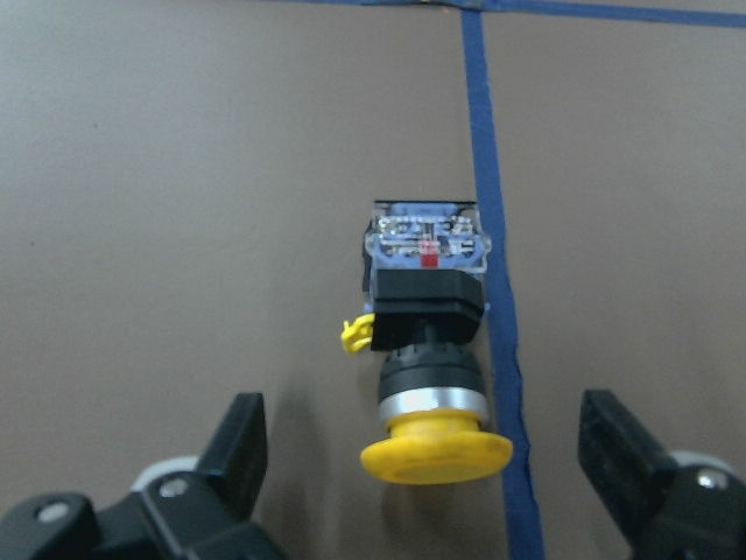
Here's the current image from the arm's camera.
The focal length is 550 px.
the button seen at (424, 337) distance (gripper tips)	26 millimeters
